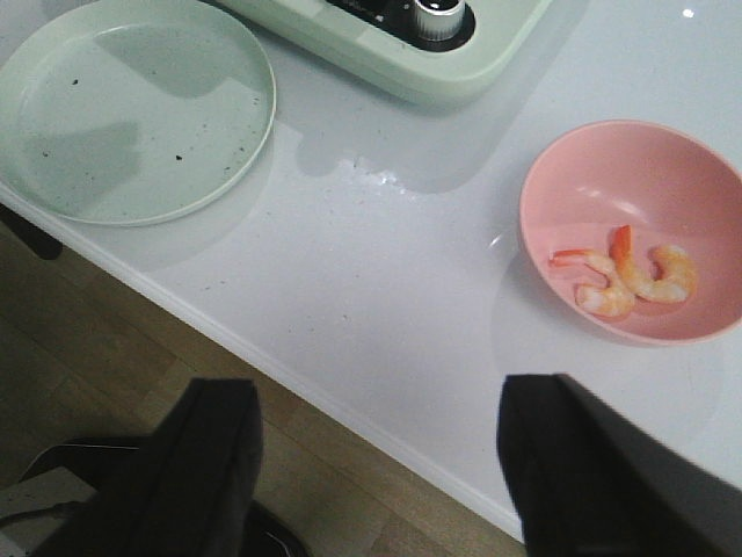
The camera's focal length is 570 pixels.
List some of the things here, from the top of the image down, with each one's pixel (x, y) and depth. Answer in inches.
1. light green appliance: [417, 51]; 13.7 in
2. light green plate: [113, 111]; 15.3 in
3. pink bowl: [595, 179]; 13.9 in
4. shrimp: [677, 280]; 13.2 in
5. shrimp: [615, 299]; 13.2 in

